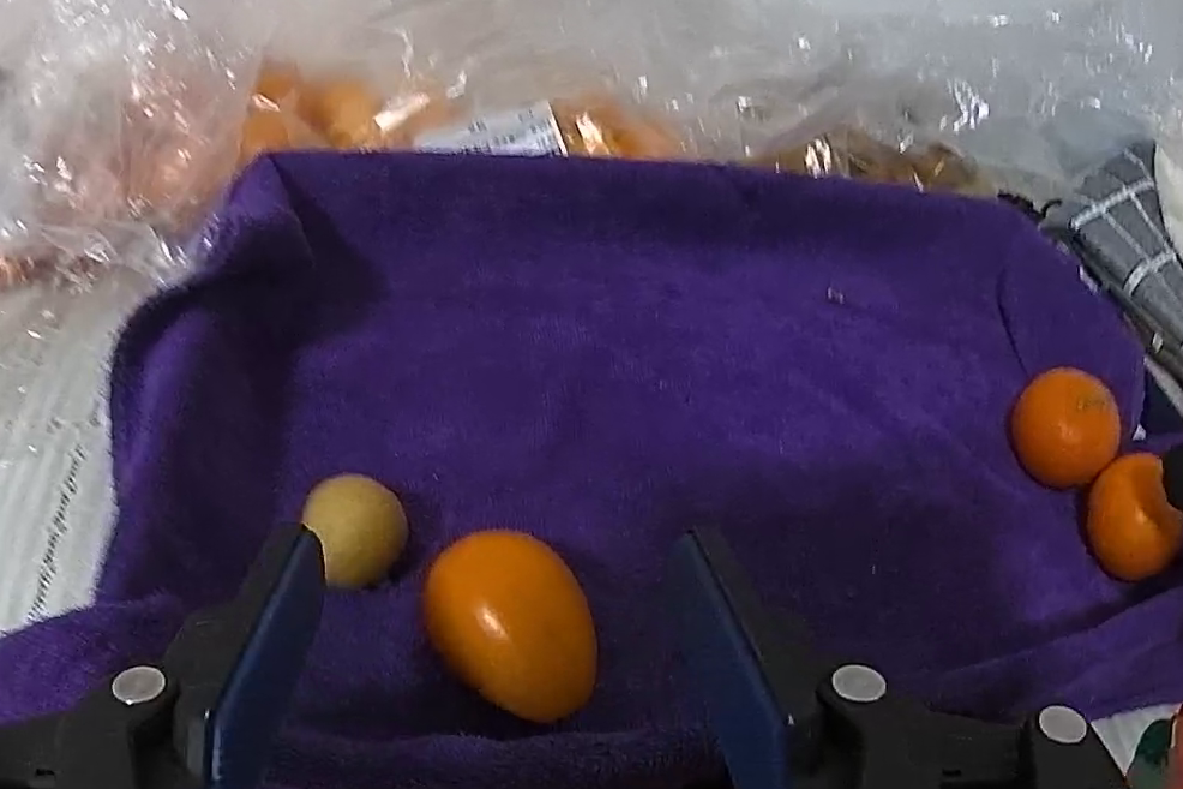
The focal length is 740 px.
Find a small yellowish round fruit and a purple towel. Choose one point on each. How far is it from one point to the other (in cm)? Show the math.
Small yellowish round fruit: pixel (360, 522), depth ≈ 15.5 cm
Purple towel: pixel (600, 359), depth ≈ 22.7 cm
Gap across the image ≈ 7.0 cm
Depth gap = 22.7 - 15.5 = 7.2 cm
Distance = √(gap across the image² + depth gap²) = √(7.0² + 7.2²) = 10.0 cm
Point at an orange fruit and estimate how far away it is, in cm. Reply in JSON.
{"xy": [1066, 425], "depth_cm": 18.2}
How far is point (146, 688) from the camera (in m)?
0.071
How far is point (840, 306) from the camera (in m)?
0.259
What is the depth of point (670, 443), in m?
0.203
